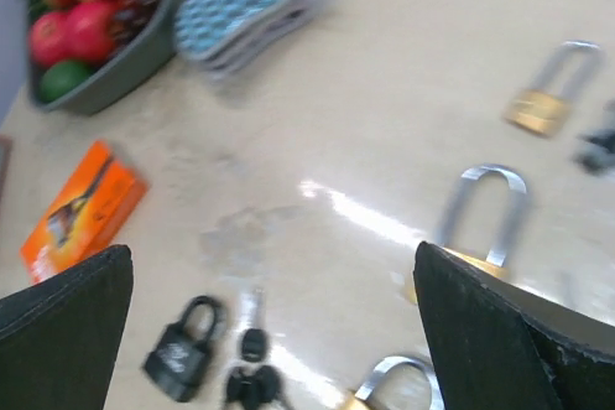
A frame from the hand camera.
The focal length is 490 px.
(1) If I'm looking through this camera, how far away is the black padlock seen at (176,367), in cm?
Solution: approximately 42.4 centimeters
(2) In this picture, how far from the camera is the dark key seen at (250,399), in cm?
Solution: approximately 39.9 centimeters
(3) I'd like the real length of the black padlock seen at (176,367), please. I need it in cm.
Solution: approximately 9.0 centimeters
